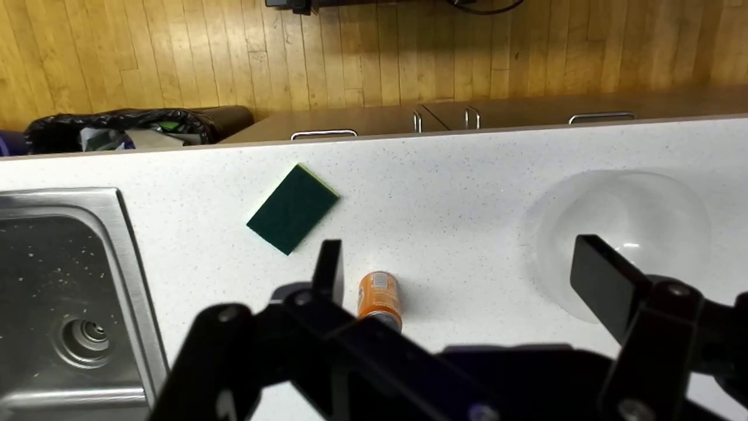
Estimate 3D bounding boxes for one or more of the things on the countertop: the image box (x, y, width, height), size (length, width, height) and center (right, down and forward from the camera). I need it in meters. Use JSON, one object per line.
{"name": "green sponge", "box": [247, 164, 92, 91], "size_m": [0.110, 0.070, 0.016], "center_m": [-0.108, -0.002, 0.574]}

